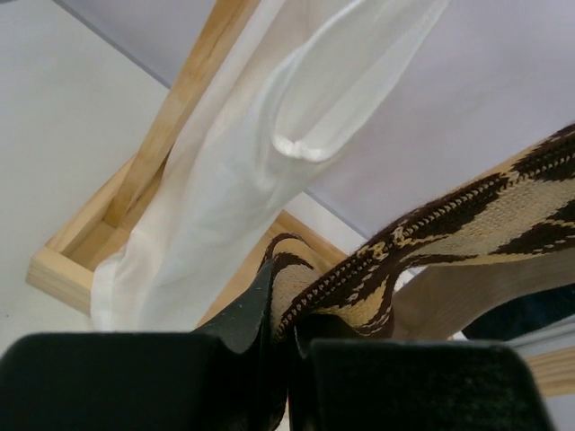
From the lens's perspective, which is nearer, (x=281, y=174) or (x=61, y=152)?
(x=281, y=174)

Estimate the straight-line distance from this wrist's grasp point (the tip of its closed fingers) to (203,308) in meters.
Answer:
0.141

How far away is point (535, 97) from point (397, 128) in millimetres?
189

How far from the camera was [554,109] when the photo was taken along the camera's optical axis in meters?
0.496

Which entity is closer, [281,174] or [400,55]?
[400,55]

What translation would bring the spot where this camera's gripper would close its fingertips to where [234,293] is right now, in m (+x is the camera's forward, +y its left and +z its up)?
(0.290, 0.063, -0.073)

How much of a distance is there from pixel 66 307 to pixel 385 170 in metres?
0.510

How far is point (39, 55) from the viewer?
454 mm

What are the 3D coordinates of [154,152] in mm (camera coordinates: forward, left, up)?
(305, 116, 58)

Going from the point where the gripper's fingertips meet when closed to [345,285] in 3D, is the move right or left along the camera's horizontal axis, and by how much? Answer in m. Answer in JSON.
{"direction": "right", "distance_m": 0.018}

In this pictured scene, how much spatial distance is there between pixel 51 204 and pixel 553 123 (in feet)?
2.178

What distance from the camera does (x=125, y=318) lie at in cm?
28.6

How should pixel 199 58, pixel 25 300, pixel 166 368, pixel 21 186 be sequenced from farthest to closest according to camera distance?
pixel 21 186 → pixel 25 300 → pixel 199 58 → pixel 166 368

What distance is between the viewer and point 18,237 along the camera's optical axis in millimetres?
330

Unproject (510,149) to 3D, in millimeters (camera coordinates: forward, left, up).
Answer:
(548, -351, 109)

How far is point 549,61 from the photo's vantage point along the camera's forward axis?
45.9 cm

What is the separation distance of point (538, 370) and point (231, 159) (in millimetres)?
485

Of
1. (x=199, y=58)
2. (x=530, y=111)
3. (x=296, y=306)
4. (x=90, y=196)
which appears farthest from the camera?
(x=530, y=111)

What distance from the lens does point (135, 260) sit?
12.76 inches

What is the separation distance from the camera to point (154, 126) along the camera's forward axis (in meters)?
0.287

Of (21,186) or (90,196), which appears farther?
(90,196)

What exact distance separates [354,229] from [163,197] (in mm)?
435

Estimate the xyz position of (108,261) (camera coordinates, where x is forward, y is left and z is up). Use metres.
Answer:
(0.323, 0.165, -0.040)

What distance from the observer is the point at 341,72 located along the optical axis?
5.38 inches

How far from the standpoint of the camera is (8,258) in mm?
317

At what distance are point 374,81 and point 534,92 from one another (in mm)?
485

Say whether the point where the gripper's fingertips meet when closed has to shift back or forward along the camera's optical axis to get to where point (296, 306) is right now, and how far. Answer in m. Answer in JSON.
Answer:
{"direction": "back", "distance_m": 0.062}
